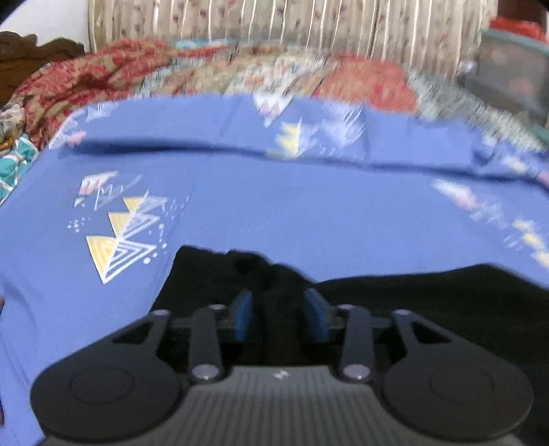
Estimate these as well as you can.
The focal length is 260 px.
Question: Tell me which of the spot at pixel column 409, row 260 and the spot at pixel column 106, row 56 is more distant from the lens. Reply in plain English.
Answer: The spot at pixel column 106, row 56, it's more distant.

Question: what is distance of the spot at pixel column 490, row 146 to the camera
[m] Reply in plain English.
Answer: It's 0.464 meters away.

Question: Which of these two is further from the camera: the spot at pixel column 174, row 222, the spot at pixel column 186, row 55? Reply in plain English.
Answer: The spot at pixel column 186, row 55, I'd say.

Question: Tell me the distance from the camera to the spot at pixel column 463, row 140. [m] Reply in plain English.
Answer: The camera is 0.426 meters from the spot at pixel column 463, row 140.

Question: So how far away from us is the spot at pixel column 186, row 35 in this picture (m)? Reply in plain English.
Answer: Depth: 0.880 meters.

